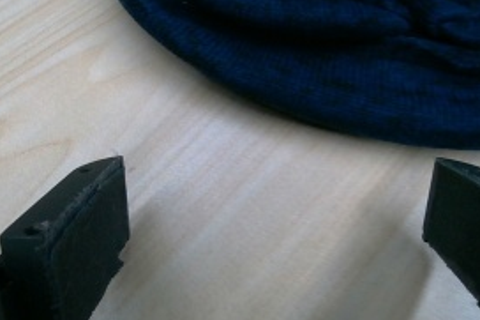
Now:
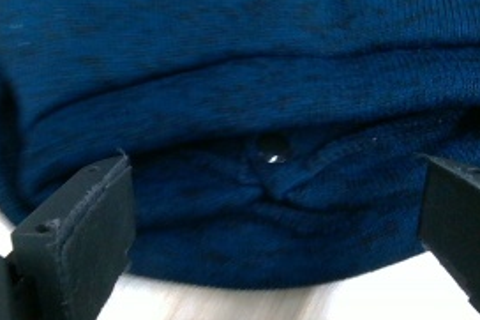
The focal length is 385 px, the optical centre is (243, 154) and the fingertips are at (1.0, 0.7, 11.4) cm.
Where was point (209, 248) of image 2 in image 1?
[333, 76]
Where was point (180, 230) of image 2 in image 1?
[304, 53]
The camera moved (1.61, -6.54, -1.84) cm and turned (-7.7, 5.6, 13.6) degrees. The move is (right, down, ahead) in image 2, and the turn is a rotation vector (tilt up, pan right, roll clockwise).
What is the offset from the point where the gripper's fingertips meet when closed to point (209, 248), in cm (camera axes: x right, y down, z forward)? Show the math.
Same point in image 1: (333, 76)
Lens distortion: small
Without the rotation = (333, 76) rotated by (7.7, -5.6, -13.6) degrees = (270, 7)
Parallax in y = 7 - 248 = -241 px
Pixels from centre = 7 - 154 = -147 px
Depth = (focal length * move down - pixels from centre * move ahead) / parallax = (385 * (-6.54) - (-147) * (-1.84)) / (-241) = (-2517.9 - 270.48) / (-241) = -2788.38 / (-241) = 11.6 cm
Right of the camera = (x - centre x) * depth / focal length = (209 - 243) * 11.6 / 385 = -1.0 cm
Down from the camera = (y - centre y) * depth / focal length = (248 - 154) * 11.6 / 385 = 2.8 cm
From the fingertips = (right, down, depth) - fingertips = (-1.0, 2.8, 11.6) - (1.0, 0.7, 11.4) = (-2.0, 2.1, 0.2) cm
Would closing now pinch that exact spot? no
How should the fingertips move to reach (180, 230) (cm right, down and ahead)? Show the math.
Same point in image 1: (304, 53)
Lens distortion: small
Without the rotation = (304, 53) rotated by (7.7, -5.6, -13.6) degrees = (236, -11)
Parallax in y = -11 - 230 = -241 px
Pixels from centre = -11 - 154 = -165 px
Depth = (focal length * move down - pixels from centre * move ahead) / parallax = (385 * (-6.54) - (-165) * (-1.84)) / (-241) = (-2517.9 - 303.6) / (-241) = -2821.5 / (-241) = 11.7 cm
Right of the camera = (x - centre x) * depth / focal length = (180 - 243) * 11.7 / 385 = -1.9 cm
Down from the camera = (y - centre y) * depth / focal length = (230 - 154) * 11.7 / 385 = 2.3 cm
From the fingertips = (right, down, depth) - fingertips = (-1.9, 2.3, 11.7) - (1.0, 0.7, 11.4) = (-2.9, 1.6, 0.3) cm
Would closing now pinch that exact spot? maybe
